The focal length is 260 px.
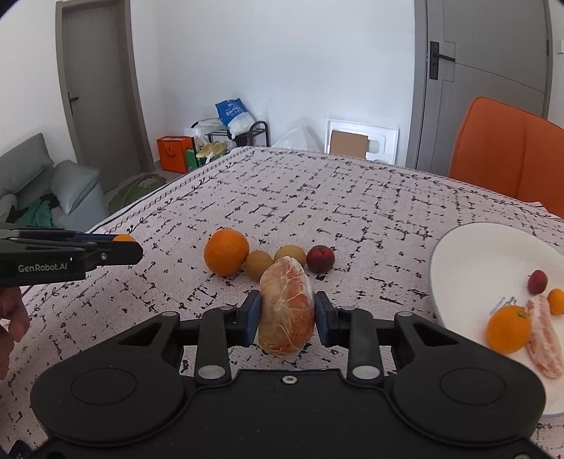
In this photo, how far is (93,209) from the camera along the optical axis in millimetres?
1234

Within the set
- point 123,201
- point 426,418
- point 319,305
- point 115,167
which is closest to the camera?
point 426,418

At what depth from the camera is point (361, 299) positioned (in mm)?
206

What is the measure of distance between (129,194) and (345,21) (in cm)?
221.2

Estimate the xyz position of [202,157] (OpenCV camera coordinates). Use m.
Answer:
(-0.711, -0.619, 2.017)

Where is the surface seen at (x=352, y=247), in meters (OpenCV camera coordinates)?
(0.062, 0.014, 0.255)

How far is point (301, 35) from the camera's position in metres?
1.359

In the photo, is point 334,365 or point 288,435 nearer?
point 288,435

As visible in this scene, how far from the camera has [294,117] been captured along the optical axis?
1.732 meters

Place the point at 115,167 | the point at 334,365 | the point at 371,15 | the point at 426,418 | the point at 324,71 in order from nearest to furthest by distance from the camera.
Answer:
the point at 426,418
the point at 334,365
the point at 371,15
the point at 324,71
the point at 115,167

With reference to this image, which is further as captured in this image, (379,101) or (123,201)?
(123,201)

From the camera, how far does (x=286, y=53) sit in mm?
1477

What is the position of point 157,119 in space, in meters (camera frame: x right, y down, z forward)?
(-1.365, -1.163, 2.287)

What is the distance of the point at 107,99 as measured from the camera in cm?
181.5

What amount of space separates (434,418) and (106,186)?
2857 mm

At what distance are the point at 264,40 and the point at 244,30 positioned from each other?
0.197m

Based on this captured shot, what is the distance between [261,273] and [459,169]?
1.755 ft

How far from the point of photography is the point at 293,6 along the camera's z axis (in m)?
1.245

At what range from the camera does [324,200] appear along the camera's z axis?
33.5 centimetres

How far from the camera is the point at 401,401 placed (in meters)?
0.044

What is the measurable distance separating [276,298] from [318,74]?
1723 mm

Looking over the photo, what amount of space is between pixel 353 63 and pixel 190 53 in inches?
54.76
